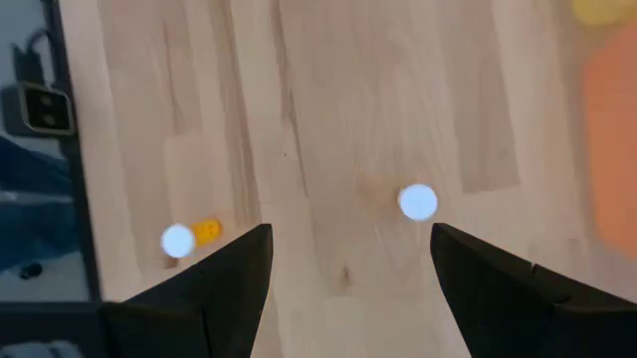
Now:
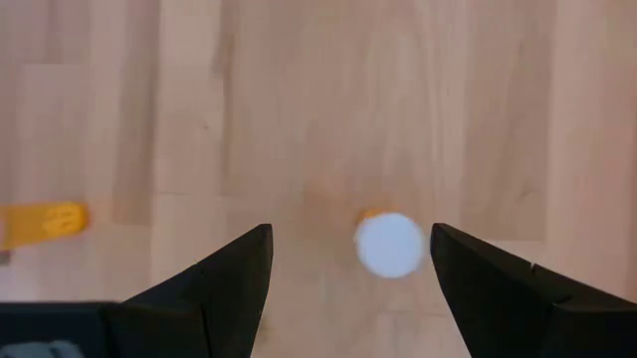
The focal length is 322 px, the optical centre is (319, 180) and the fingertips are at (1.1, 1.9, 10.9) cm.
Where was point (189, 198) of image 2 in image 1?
[283, 203]
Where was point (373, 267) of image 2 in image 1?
[410, 216]
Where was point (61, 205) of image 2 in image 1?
[205, 221]
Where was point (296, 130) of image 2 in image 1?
[344, 146]
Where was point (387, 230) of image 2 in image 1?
[415, 193]
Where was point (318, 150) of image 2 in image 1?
[361, 156]
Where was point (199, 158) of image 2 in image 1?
[284, 176]
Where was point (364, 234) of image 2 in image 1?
[402, 198]
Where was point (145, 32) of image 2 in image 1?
[234, 100]
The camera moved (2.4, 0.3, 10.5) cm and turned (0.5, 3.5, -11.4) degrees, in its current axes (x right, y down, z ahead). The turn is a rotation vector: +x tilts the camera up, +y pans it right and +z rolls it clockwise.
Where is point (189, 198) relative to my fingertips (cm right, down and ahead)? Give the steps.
In image 1: (283, 203)
Lens distortion: small
Corrected for the turn = (283, 203) rotated by (-0.5, -3.5, 11.4) degrees = (259, 196)
Parallax in x = 259 - 189 = 70 px
Pixels from centre = 259 - 319 = -60 px
Depth = (focal length × move right - pixels from centre × move ahead) / parallax = (322 × 2.4 - (-60) × 10.5) / 70 = (772.8 - (-630)) / 70 = 1402.8 / 70 = 20.0 cm
Right of the camera = (x - centre x) × depth / focal length = (189 - 319) × 20.0 / 322 = -8.1 cm
Down from the camera = (y - centre y) × depth / focal length = (198 - 180) × 20.0 / 322 = 1.1 cm
From the fingertips = (right, down, depth) - fingertips = (-8.1, 1.1, 20.0) - (1.1, 1.9, 10.9) = (-9.2, -0.8, 9.1) cm
Would the fingertips close on that exact spot? no
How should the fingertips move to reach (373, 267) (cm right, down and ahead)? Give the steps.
In image 1: (410, 216)
Lens distortion: small
Corrected for the turn = (410, 216) rotated by (-0.5, -3.5, 11.4) degrees = (380, 233)
Parallax in y = 233 - 267 = -34 px
Pixels from centre = 233 - 180 = 53 px
Depth = (focal length × move down - pixels from centre × move ahead) / parallax = (322 × 0.3 - 53 × 10.5) / (-34) = (96.6 - 556.5) / (-34) = -459.9 / (-34) = 13.5 cm
Right of the camera = (x - centre x) × depth / focal length = (373 - 319) × 13.5 / 322 = 2.3 cm
Down from the camera = (y - centre y) × depth / focal length = (267 - 180) × 13.5 / 322 = 3.6 cm
From the fingertips = (right, down, depth) - fingertips = (2.3, 3.6, 13.5) - (1.1, 1.9, 10.9) = (1.2, 1.7, 2.6) cm
Would the fingertips close on that exact spot? no
